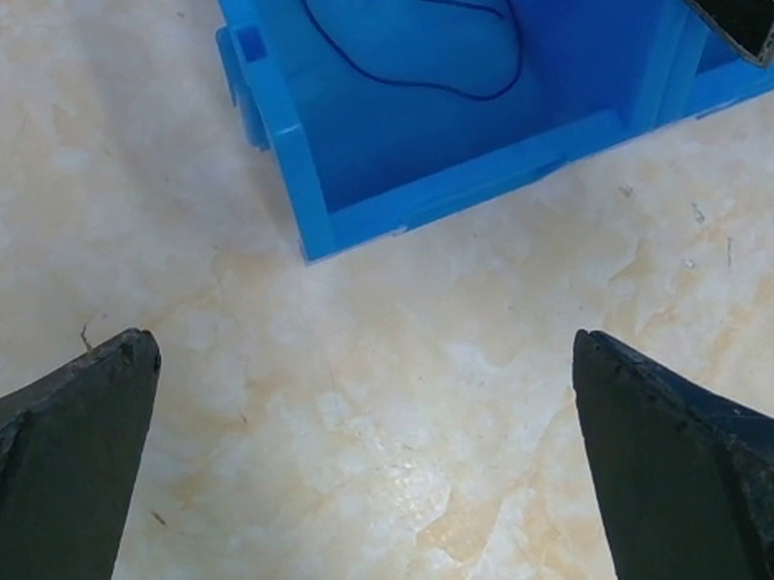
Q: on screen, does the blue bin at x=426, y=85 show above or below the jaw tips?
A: The blue bin at x=426, y=85 appears above the jaw tips in the shot.
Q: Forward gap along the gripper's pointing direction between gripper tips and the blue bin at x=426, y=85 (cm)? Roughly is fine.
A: Still 20 cm.
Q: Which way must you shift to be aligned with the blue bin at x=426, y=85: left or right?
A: Pretty sure it's right.
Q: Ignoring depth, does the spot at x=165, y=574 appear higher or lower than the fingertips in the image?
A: In the image, the spot at x=165, y=574 appears lower than the fingertips.
